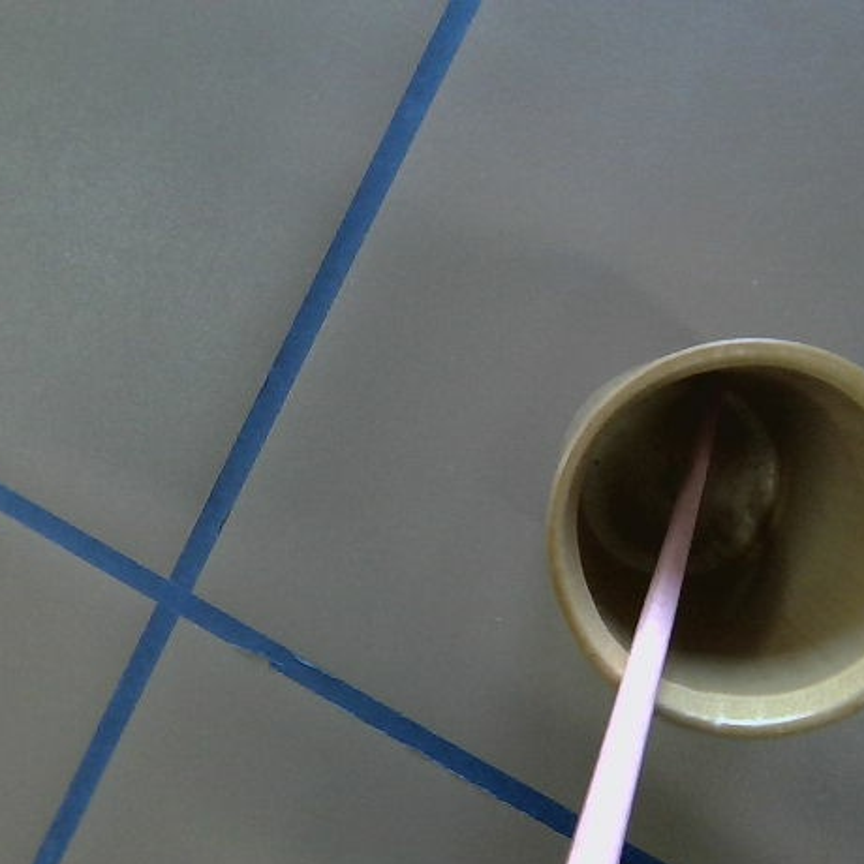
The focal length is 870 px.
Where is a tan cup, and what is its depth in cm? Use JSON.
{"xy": [823, 545], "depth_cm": 23.9}
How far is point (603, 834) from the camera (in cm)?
14.9
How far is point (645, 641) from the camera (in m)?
0.189
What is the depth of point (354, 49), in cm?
31.1
